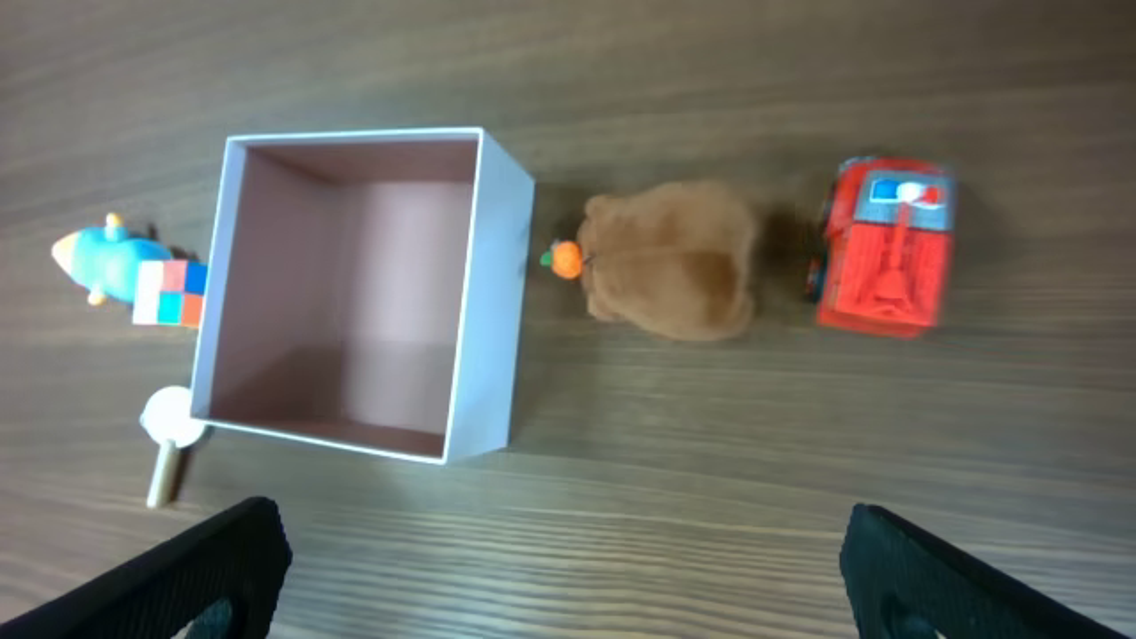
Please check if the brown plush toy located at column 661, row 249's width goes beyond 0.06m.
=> yes
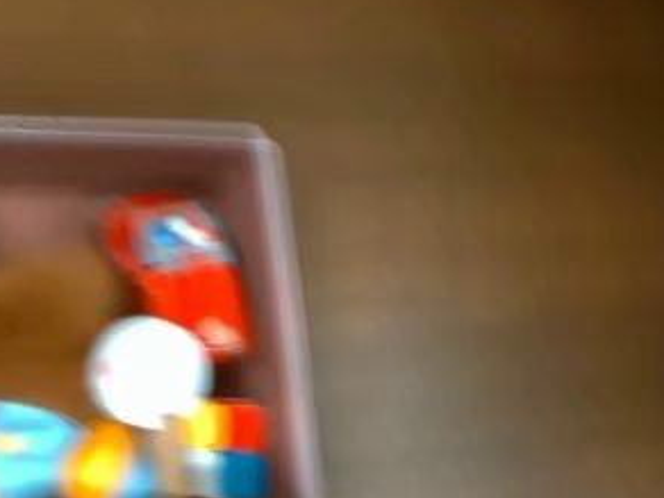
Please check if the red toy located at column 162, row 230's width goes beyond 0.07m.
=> no
